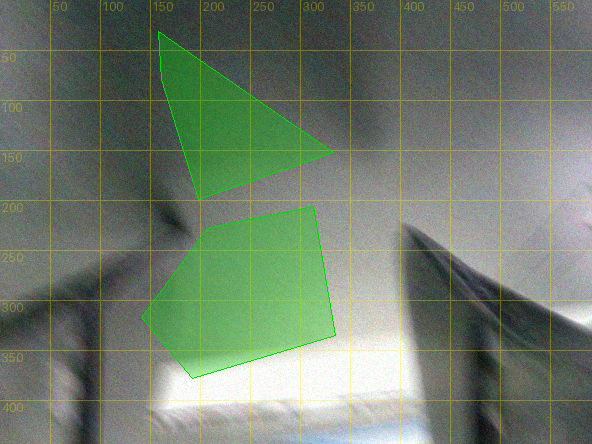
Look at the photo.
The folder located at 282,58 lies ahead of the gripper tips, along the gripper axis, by 0.008 m.
